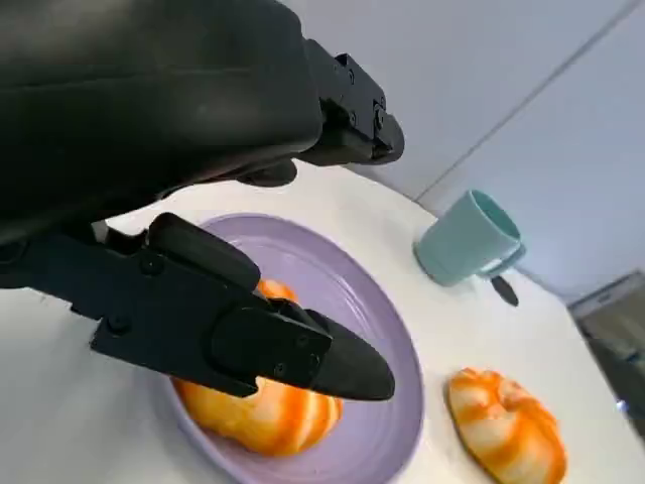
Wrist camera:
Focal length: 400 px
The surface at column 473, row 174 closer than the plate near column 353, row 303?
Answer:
No.
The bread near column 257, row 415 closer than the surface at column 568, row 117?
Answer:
Yes.
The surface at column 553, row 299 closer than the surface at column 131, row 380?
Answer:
No.
